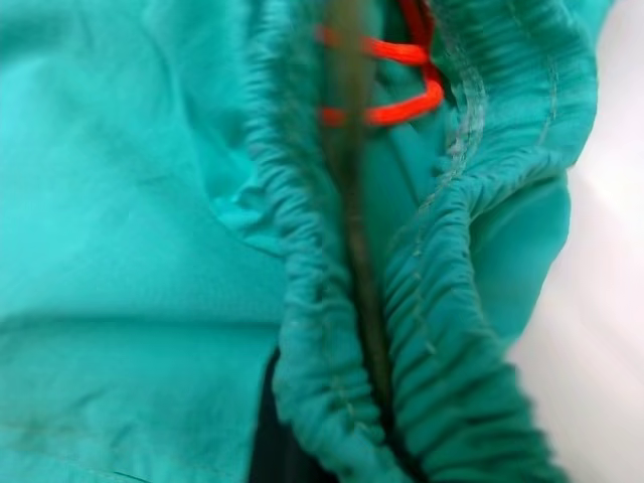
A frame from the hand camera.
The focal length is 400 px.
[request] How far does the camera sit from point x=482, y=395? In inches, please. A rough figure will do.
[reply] It's 3 in away.
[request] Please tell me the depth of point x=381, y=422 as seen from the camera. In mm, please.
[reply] Looks like 89 mm.
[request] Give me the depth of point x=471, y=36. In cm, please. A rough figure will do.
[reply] 12 cm.
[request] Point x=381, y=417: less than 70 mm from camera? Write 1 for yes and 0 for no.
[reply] 0
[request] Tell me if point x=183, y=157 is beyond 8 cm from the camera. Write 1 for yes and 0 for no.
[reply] 1
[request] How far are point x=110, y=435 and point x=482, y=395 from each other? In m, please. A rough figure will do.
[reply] Approximately 0.10 m.
